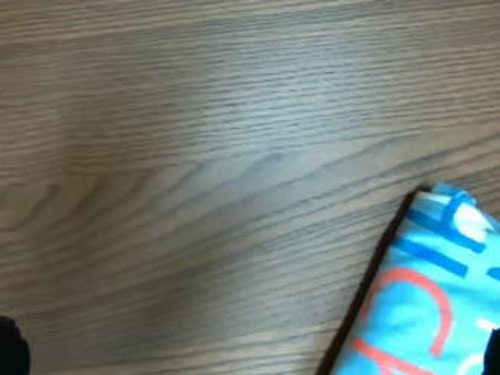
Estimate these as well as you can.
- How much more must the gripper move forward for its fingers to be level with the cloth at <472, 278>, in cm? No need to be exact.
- 17 centimeters.
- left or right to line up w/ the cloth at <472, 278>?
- Right.
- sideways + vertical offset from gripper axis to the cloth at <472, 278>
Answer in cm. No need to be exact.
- Right by 13 centimeters, down by 12 centimeters.
